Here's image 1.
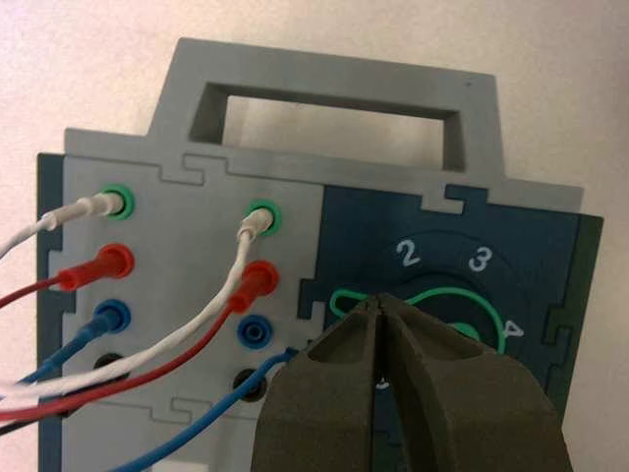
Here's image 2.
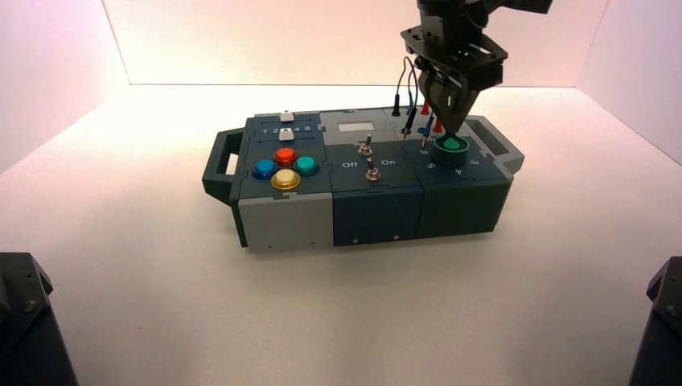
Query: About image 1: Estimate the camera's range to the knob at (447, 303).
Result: 155 mm
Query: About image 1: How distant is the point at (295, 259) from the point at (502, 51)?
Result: 170 mm
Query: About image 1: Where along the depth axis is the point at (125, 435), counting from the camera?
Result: 184 mm
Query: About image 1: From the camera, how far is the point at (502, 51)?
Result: 229 mm
